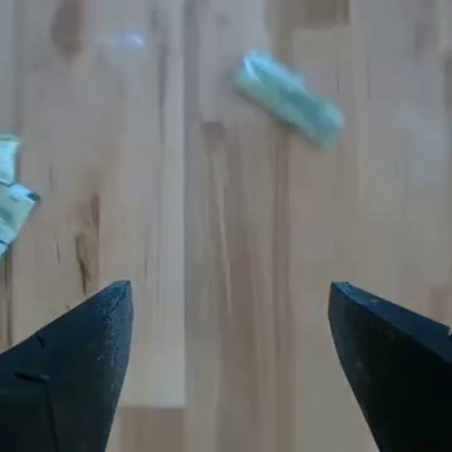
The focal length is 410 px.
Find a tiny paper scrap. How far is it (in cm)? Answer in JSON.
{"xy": [275, 88], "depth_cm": 20.9}
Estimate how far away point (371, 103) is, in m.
0.205
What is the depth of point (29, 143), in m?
0.220
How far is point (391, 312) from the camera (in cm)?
8.5
